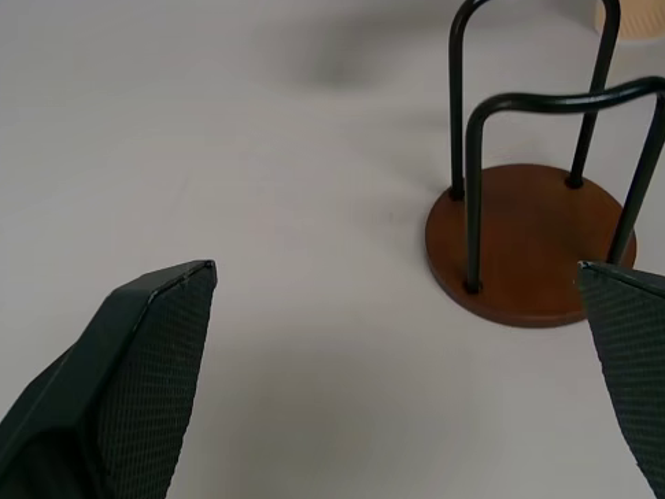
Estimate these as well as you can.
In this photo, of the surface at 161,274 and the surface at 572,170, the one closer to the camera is the surface at 161,274.
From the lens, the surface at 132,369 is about 0.07 m away.
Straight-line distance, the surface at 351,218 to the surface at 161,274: 0.21 m.
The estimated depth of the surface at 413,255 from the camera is 0.27 m.
